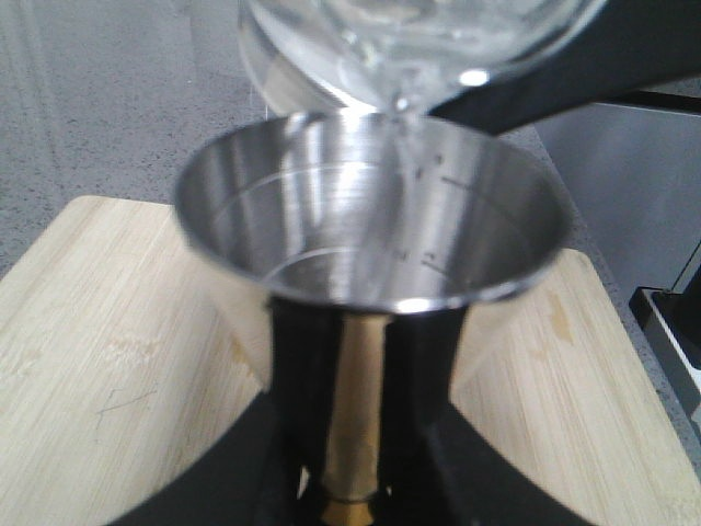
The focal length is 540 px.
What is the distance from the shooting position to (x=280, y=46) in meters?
0.117

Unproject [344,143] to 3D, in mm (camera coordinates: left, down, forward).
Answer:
(1, -16, 87)

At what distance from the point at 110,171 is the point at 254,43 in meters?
0.265

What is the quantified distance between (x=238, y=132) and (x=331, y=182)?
0.018 meters

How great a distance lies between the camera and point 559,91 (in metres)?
0.084

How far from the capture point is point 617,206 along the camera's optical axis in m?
0.806

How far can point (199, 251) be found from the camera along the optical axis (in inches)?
2.25

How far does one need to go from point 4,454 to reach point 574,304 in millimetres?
236

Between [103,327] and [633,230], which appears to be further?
[633,230]

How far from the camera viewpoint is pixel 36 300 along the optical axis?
22.6 cm

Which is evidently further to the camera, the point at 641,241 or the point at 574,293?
the point at 641,241

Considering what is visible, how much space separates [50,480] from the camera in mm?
167

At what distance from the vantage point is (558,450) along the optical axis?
0.194 m

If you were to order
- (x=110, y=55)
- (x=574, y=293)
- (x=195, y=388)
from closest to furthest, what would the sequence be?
1. (x=195, y=388)
2. (x=574, y=293)
3. (x=110, y=55)

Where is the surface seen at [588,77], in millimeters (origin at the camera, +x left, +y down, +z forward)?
(-36, -25, 83)

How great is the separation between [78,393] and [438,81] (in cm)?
17.3

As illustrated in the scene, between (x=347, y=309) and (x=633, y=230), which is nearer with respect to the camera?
(x=347, y=309)

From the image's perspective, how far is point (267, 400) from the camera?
3.34 inches

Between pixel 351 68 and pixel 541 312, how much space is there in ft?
0.587

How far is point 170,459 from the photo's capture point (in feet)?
0.581

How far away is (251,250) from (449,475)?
0.139 ft

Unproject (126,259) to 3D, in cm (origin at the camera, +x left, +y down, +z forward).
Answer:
(10.5, 0.8, 25.3)

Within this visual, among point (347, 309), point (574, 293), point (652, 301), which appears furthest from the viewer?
point (652, 301)
